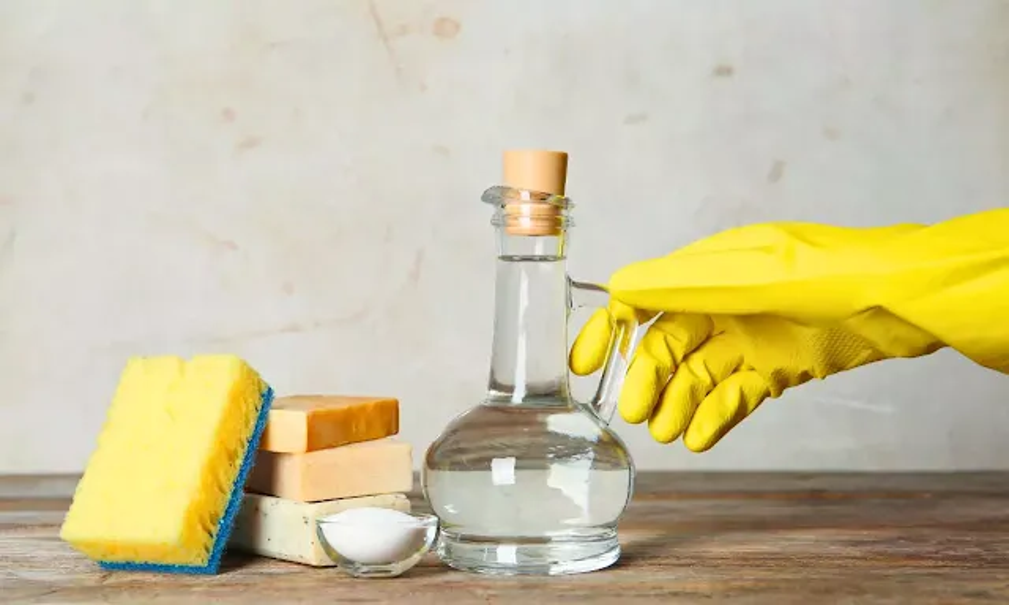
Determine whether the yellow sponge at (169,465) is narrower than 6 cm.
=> No
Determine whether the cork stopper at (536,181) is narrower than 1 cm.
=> No
